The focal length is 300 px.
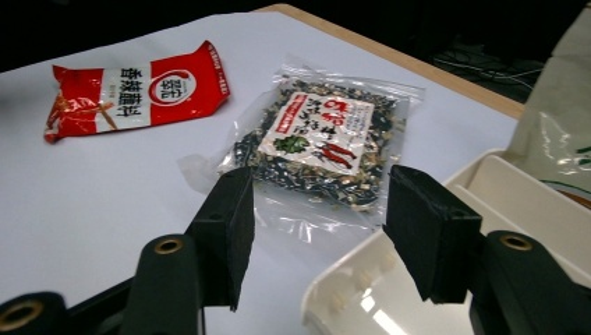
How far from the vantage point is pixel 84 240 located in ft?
0.835

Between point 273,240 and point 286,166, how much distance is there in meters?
0.072

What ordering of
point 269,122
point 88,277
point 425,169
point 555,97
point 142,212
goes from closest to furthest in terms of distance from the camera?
point 555,97, point 88,277, point 142,212, point 425,169, point 269,122

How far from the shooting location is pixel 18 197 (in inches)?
11.32

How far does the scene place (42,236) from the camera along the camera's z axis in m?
0.258

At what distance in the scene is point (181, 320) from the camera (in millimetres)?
48

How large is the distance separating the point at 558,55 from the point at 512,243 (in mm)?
200

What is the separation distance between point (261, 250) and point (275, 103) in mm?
178

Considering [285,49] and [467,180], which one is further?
[285,49]

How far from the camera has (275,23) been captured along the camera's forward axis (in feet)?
1.855

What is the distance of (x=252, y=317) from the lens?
0.211 m

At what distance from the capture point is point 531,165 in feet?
0.735

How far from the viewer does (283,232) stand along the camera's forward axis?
0.256 meters

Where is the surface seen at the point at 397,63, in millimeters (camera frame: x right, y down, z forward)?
(162, -164, 477)

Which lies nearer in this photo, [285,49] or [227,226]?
[227,226]

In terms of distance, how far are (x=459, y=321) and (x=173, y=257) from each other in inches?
8.49

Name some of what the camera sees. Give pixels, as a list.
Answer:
- clear packet (317, 140)

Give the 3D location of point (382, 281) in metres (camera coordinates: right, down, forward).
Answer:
(0.064, 0.083, 0.222)
